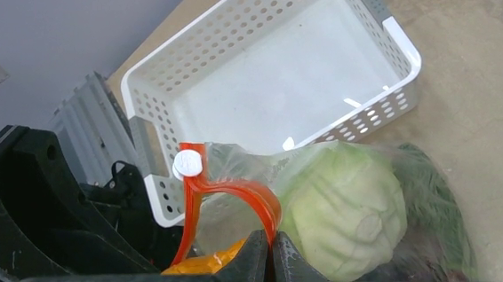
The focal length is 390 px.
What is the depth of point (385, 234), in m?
0.233
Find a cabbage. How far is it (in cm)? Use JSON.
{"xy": [339, 191], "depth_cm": 22.4}
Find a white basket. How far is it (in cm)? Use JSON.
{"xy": [286, 72], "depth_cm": 47.4}
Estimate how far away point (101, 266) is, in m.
0.206
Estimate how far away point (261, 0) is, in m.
0.454
